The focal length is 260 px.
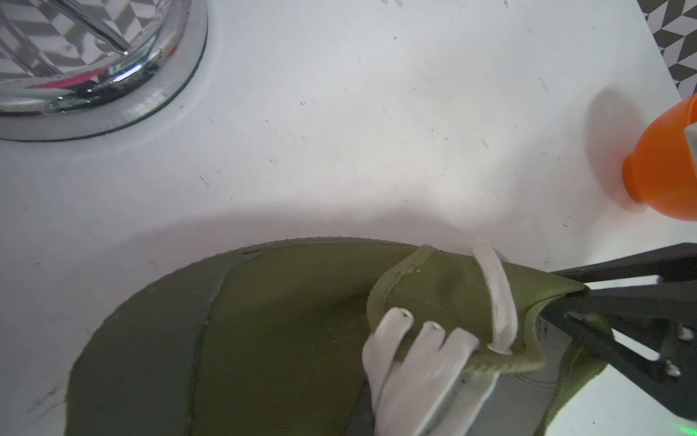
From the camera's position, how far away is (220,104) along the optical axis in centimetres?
16.5

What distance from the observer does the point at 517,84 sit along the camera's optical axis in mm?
239

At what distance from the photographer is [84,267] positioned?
13.4 cm

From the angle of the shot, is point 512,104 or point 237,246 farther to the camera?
point 512,104

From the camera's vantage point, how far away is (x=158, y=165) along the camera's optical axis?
15.1 cm

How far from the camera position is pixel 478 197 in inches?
8.05

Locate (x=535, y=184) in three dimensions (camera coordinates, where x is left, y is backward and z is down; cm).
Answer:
(-16.9, -22.4, -2.8)

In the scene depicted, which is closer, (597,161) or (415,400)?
(415,400)

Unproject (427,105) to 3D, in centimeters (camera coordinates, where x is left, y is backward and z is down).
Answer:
(-6.4, -20.6, -8.3)

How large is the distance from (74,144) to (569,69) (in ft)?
1.325

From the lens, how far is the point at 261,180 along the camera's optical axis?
0.163 meters

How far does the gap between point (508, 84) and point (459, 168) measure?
104 millimetres

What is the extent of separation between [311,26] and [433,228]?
0.525ft

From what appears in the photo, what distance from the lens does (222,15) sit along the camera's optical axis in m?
0.176

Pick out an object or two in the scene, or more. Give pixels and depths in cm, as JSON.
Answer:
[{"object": "chrome rack", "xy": [81, 71], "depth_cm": 13.4}]

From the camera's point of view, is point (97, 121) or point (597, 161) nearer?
point (97, 121)

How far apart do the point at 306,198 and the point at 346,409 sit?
0.110m

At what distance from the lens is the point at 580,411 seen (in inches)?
7.82
